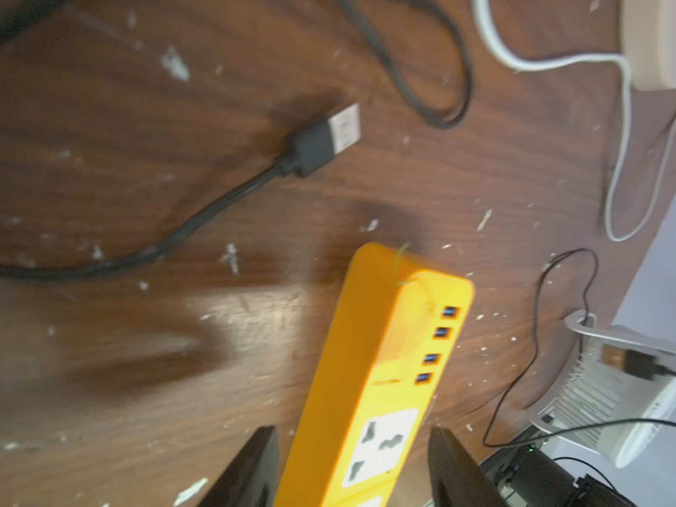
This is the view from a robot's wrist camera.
**If the image were rotated a full 360 degrees, which side would the small white desk fan at (592,394) be on, left or right?**
Right

**Does the small white desk fan at (592,394) miss out on being the less distant of it and the plug at (325,137) from the lens?**
Yes

**If a depth map placed the small white desk fan at (592,394) at the distance where the plug at (325,137) really is, would the mapped distance for the small white desk fan at (592,394) be too low or too high?**
Too low

